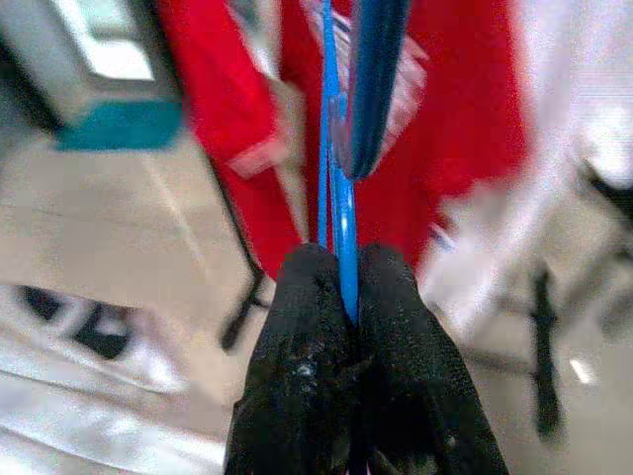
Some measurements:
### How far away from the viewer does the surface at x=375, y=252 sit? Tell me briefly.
The surface at x=375, y=252 has a depth from the camera of 84 millimetres.

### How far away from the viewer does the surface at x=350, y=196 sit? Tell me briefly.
The surface at x=350, y=196 has a depth from the camera of 83 millimetres.

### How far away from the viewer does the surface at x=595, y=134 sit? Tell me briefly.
The surface at x=595, y=134 has a depth from the camera of 384 millimetres.

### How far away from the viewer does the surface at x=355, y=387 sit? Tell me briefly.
The surface at x=355, y=387 has a depth from the camera of 63 millimetres.

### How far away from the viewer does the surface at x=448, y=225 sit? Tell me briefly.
The surface at x=448, y=225 has a depth from the camera of 573 millimetres.

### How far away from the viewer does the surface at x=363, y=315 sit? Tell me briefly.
The surface at x=363, y=315 has a depth from the camera of 71 millimetres.

